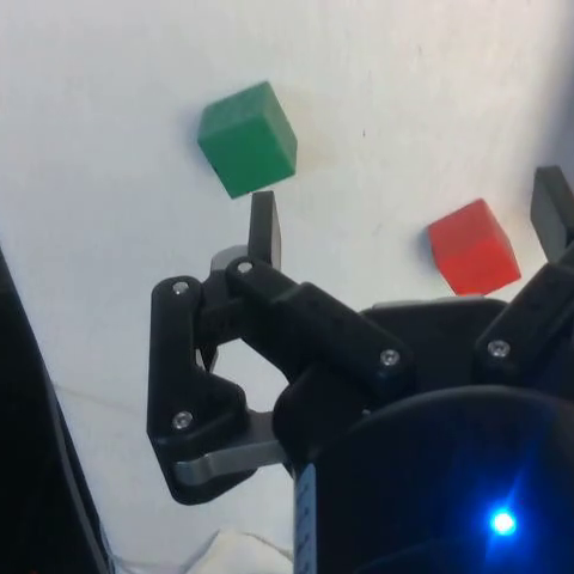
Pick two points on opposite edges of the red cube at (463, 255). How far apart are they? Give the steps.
True span ~ 5.8 cm
Endpoints: (437, 269), (506, 235)
Span in the image = sqrt((506 - 437)**2 + (269 - 235)**2) = 77 px
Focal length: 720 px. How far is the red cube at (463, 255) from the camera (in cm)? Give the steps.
Distance from the camera = focal length * true span / span in the image = 720 * 5.8 / 77 = 54.2 cm
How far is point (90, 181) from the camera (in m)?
0.56
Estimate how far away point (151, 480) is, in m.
0.80
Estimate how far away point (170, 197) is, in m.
0.56
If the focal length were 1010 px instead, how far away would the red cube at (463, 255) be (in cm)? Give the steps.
Distance from the camera = focal length * true span / span in the image = 1010 * 5.8 / 77 = 76.1 cm
